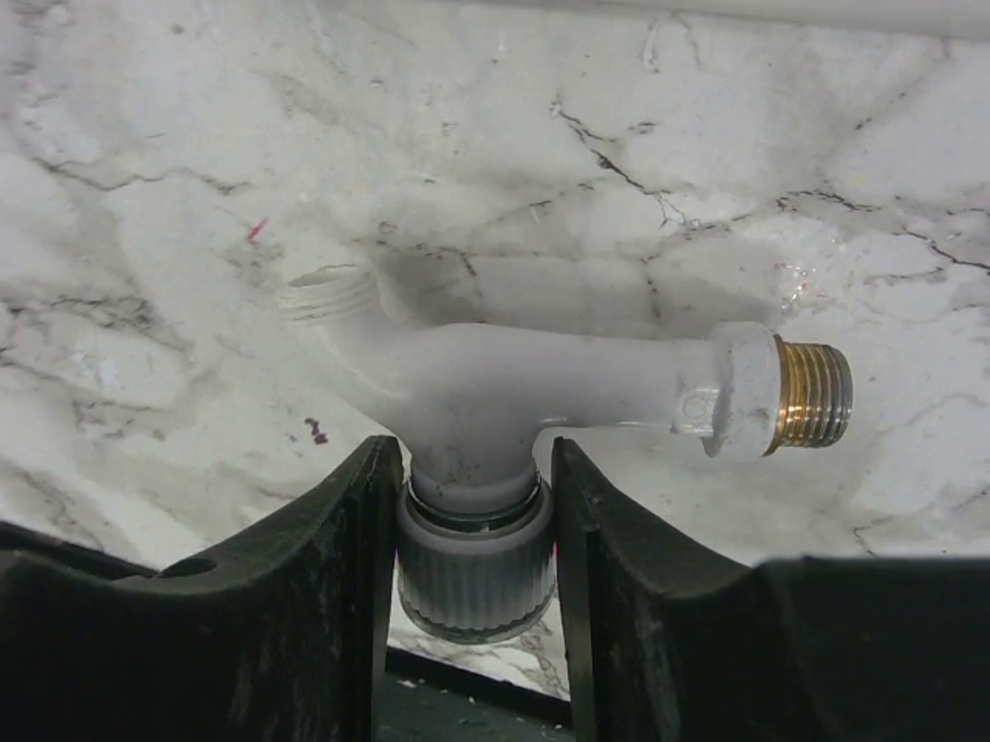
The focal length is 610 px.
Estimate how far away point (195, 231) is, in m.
0.147
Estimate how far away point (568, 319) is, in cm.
14.6
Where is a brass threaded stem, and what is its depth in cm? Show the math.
Position in the image: (815, 377)
Edge pixels: (807, 447), (815, 345)
Span in pixels = sqrt((815 - 807)**2 + (447 - 345)**2) = 102 px
True span ~ 1.9 cm
Depth = focal length * true span / span in pixels = 610 * 1.9 / 102 = 11.4 cm
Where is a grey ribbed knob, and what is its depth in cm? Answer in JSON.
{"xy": [475, 575], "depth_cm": 12.3}
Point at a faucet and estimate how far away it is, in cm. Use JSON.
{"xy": [466, 393], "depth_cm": 11.4}
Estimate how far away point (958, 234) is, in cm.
12.3
